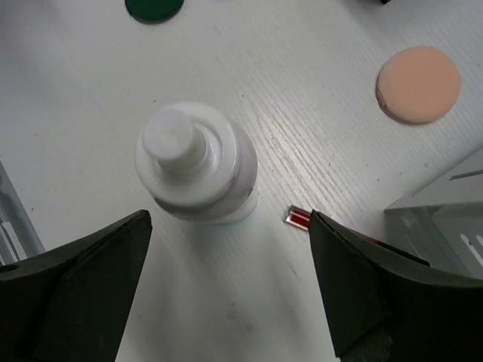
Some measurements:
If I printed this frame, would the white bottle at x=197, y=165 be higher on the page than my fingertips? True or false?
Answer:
True
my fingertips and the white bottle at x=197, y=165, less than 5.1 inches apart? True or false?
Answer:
True
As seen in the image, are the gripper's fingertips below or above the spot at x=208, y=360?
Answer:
Above
